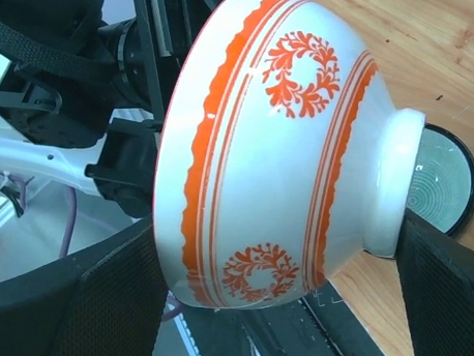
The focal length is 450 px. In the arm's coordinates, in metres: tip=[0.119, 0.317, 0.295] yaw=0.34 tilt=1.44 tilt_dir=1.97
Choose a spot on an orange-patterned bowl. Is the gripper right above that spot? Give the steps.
Orange-patterned bowl: pixel (287, 152)
Where the gripper would land: (444, 347)
Offset right in the picture: about 0.021 m (measured parallel to the ground, though from here the point appears left of the landing spot)
Offset up in the picture: about -0.003 m
Picture right, in the arm's axes = (cos(yaw), sin(yaw)) = (cos(0.34), sin(0.34)) = (0.943, 0.333)
Picture up, in the arm's axes = (-sin(yaw), cos(yaw)) = (-0.333, 0.943)
Move = offset right * picture right + offset up * picture up = 0.021 * (0.943, 0.333) + (-0.003) * (-0.333, 0.943) = (0.021, 0.004) m
Target = tip + move = (0.119, 0.317) + (0.021, 0.004) = (0.140, 0.321) m
Length of the move = sqrt(0.021^2 + 0.004^2) = 0.021 m
Lined up (within 0.02 m)? 0.021 >= 0.02, so no
